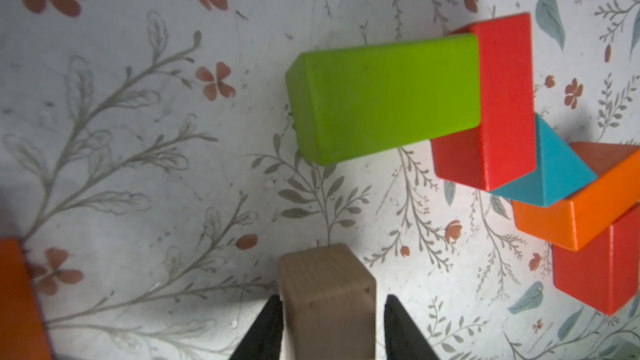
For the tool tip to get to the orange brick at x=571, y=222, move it 4.5 inches right, 0.5 inches up and 1.2 inches forward.
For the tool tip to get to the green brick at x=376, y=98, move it 0.5 inches right, 2.9 inches up and 0.4 inches forward.
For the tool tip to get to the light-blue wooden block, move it 4.0 inches right, 1.5 inches up and 1.3 inches forward.
